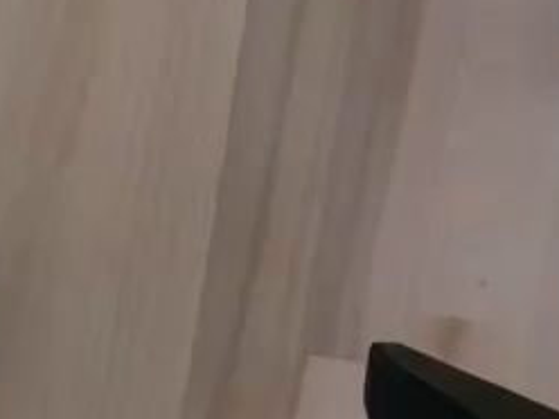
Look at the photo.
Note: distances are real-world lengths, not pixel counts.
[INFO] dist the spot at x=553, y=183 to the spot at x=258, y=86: 13 cm
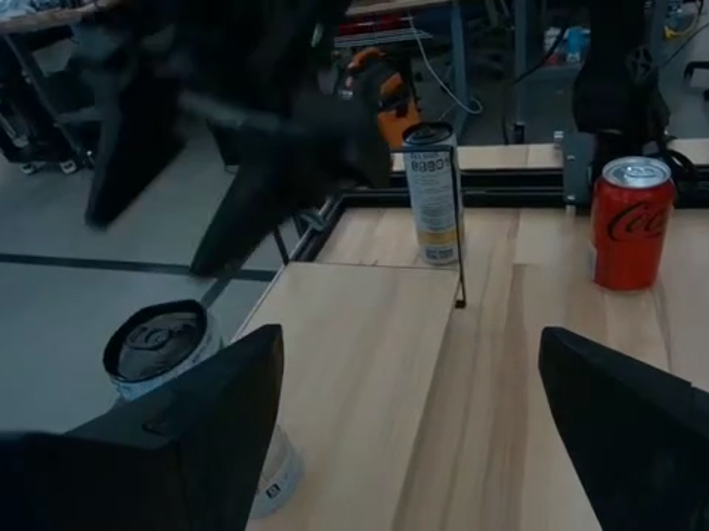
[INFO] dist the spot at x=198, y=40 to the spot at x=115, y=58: 5 cm
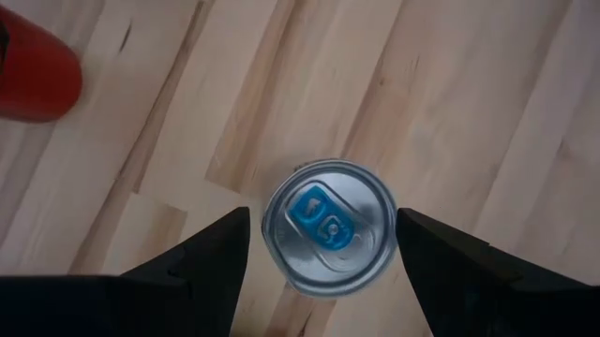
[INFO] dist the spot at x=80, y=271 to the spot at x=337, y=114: 23 cm
